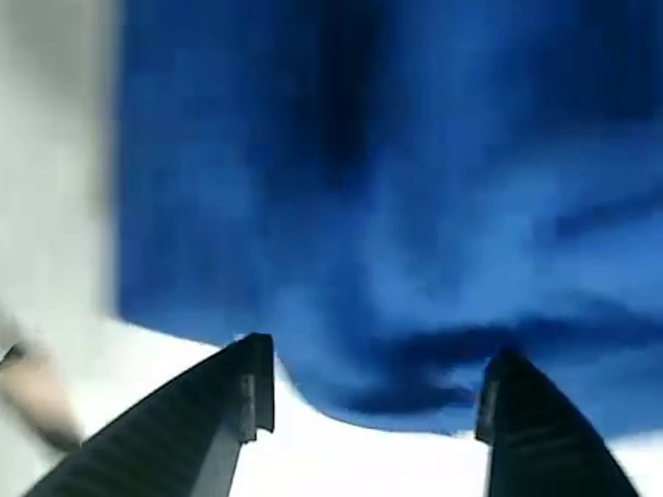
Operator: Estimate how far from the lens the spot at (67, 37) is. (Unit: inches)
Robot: The picture puts the spot at (67, 37) at a depth of 5.3 in.
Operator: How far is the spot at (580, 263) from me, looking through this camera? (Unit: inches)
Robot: The spot at (580, 263) is at a depth of 5.1 in.
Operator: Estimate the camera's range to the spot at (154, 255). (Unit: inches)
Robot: The spot at (154, 255) is at a depth of 6.3 in.
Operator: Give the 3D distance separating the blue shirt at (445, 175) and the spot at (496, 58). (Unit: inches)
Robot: The distance separating the blue shirt at (445, 175) and the spot at (496, 58) is roughly 0.9 in.
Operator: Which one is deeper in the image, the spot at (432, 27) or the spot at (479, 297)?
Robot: Depth comparison of the spot at (479, 297) and the spot at (432, 27): the farther is the spot at (479, 297).
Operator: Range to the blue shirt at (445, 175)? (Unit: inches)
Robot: The distance from the camera to the blue shirt at (445, 175) is 5.0 in.
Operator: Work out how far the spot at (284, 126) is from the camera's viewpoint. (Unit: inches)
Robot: The distance between the lens and the spot at (284, 126) is 5.3 in.
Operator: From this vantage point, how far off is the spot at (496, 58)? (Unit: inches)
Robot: Seen from the camera, the spot at (496, 58) lies at a depth of 4.6 in.
